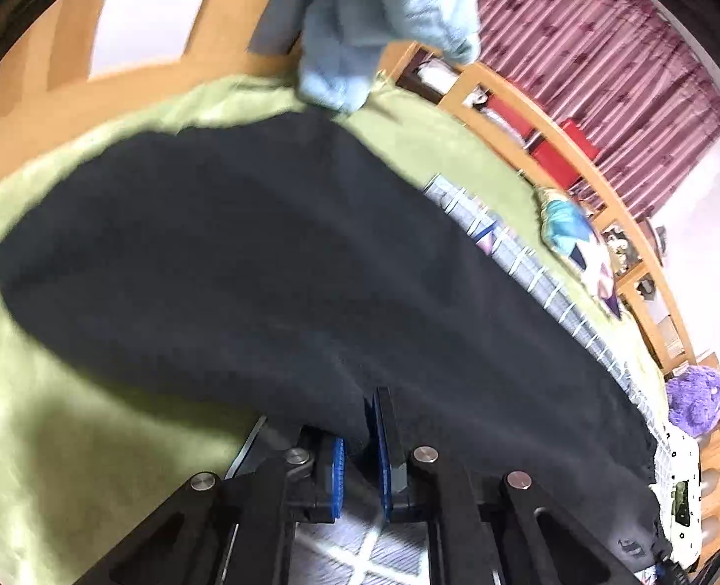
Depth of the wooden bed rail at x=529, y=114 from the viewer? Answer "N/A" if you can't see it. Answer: It's roughly 70.8 cm from the lens.
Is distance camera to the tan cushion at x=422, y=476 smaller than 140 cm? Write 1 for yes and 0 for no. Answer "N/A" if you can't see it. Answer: N/A
